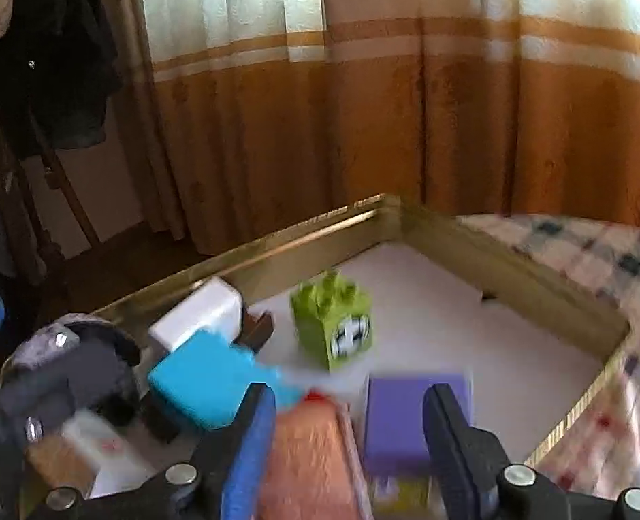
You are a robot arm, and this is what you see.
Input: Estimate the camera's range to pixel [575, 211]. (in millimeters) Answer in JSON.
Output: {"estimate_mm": 579}
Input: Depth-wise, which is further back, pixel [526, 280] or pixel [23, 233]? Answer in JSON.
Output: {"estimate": "pixel [23, 233]"}
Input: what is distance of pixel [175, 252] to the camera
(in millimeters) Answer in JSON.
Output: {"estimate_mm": 1589}
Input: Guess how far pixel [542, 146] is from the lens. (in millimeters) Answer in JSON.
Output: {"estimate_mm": 554}
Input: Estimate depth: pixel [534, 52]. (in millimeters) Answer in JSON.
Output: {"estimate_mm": 489}
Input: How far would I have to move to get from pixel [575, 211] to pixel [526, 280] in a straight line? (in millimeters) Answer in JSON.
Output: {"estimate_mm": 461}
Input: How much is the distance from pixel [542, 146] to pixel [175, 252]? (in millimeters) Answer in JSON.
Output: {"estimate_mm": 1381}
